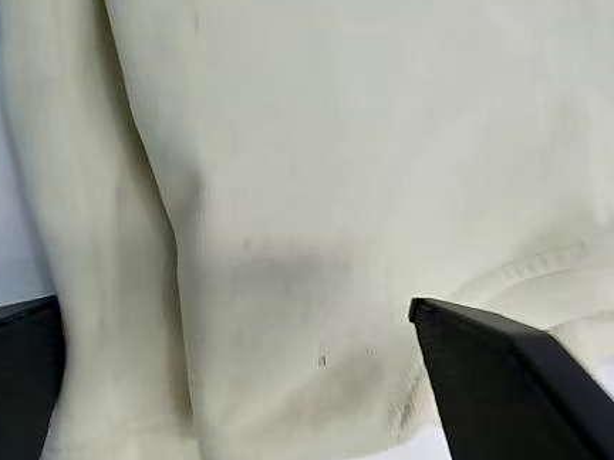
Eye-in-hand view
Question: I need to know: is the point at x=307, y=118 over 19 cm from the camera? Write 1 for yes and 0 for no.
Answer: 0

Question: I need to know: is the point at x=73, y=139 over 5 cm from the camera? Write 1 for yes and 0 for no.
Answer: 1

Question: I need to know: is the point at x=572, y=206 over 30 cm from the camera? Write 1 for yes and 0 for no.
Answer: 0

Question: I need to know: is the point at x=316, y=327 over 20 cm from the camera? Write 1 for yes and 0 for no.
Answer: 0

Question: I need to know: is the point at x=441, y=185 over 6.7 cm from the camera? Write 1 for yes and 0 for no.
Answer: 1

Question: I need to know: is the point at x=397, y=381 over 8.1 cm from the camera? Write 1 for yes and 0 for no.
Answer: 1

